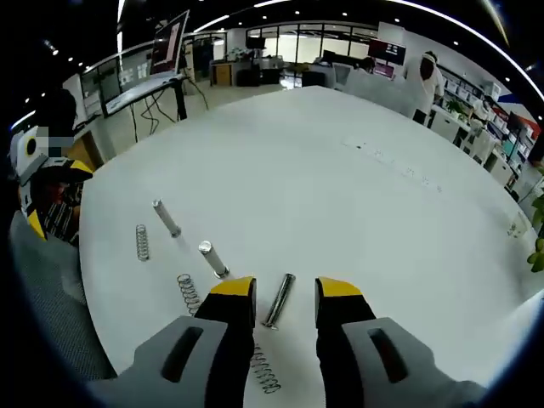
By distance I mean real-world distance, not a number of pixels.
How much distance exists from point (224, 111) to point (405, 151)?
1.847 feet

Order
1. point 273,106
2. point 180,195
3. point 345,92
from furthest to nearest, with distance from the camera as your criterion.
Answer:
point 345,92
point 273,106
point 180,195

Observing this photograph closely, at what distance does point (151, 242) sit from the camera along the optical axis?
0.630 ft

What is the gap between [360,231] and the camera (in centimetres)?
21.6

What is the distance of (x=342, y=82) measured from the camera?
5.954 ft

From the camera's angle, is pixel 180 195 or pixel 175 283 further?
pixel 180 195

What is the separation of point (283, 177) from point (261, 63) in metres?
5.369

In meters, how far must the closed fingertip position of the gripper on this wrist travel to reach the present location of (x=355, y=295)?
0.060

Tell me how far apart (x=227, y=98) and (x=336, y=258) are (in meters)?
4.078

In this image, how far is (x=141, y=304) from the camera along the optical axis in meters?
0.133

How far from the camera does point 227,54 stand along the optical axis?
375.6 cm

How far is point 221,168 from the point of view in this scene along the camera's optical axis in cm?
30.1

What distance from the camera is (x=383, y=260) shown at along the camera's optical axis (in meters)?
0.185

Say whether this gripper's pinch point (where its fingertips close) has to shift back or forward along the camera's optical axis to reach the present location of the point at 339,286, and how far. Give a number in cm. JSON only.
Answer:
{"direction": "back", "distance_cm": 3.7}

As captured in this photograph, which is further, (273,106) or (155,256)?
(273,106)

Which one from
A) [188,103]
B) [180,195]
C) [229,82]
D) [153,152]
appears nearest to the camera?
[180,195]

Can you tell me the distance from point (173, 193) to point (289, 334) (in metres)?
0.257

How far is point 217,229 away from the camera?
21.5 cm

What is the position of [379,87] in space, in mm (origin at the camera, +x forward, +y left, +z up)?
(756, -571, 646)

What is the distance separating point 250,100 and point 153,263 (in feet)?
2.091

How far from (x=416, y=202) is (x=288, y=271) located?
0.259m

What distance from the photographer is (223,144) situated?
14.20 inches

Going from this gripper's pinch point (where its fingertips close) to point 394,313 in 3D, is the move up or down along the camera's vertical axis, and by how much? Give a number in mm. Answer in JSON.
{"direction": "down", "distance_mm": 61}

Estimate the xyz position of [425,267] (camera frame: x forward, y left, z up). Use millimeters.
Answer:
(171, -198, -90)

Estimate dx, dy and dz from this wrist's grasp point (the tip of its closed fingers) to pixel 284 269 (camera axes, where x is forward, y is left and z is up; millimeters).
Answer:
(56, -2, -11)

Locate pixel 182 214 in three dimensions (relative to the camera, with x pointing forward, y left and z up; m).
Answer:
(0.228, 0.136, -0.020)

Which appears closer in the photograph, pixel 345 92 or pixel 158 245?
pixel 158 245
